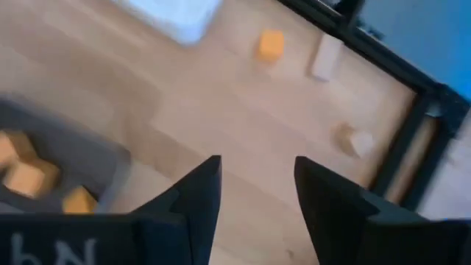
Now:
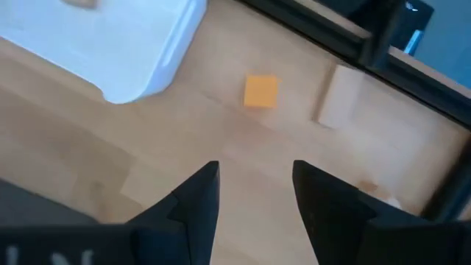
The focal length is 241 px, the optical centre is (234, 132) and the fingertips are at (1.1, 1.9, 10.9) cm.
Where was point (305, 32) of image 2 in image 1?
[299, 7]
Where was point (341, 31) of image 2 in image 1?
[324, 7]
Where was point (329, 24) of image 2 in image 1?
[315, 2]
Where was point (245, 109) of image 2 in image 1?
[256, 61]
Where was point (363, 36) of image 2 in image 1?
[340, 13]
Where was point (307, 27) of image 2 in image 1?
[300, 3]
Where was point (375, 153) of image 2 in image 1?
[351, 102]
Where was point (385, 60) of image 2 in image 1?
[355, 31]
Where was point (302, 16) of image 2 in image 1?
out of view
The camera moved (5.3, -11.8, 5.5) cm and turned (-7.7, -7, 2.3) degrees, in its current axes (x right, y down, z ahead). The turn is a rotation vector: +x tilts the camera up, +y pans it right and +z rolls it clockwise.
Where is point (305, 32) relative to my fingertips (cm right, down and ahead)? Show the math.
Match in image 1: (299, 7)
Lens distortion: small
With the camera's turn undone = (299, 7) rotated by (7.7, 7, -2.3) degrees = (333, -48)
Parallax in y = -48 − 32 = -80 px
Pixels from centre = -48 − 132 = -180 px
Depth = (focal length × move down − pixels from centre × move ahead) / parallax = (241 × (-11.8) − (-180) × 5.5) / (-80) = (-2843.8 − (-990)) / (-80) = -1853.8 / (-80) = 23.2 cm
Right of the camera = (x − centre x) × depth / focal length = (305 − 234) × 23.2 / 241 = 6.8 cm
Down from the camera = (y − centre y) × depth / focal length = (32 − 132) × 23.2 / 241 = -9.6 cm
From the fingertips = (right, down, depth) − fingertips = (6.8, -9.6, 23.2) − (1.1, 1.9, 10.9) = (5.7, -11.5, 12.3) cm
If I closed now, would that point be between the fingertips? no
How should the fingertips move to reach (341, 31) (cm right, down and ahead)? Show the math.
Match in image 1: (324, 7)
Lens distortion: small
With the camera's turn undone = (324, 7) rotated by (7.7, 7, -2.3) degrees = (363, -51)
Parallax in y = -51 − 31 = -82 px
Pixels from centre = -51 − 132 = -183 px
Depth = (focal length × move down − pixels from centre × move ahead) / parallax = (241 × (-11.8) − (-183) × 5.5) / (-82) = (-2843.8 − (-1006.5)) / (-82) = -1837.3 / (-82) = 22.4 cm
Right of the camera ≈ 10.0 cm
Down from the camera ≈ -9.5 cm
From the fingertips = (right, down, depth) − fingertips = (10.0, -9.5, 22.4) − (1.1, 1.9, 10.9) = (8.9, -11.4, 11.5) cm
If I closed now, would that point be between the fingertips? no
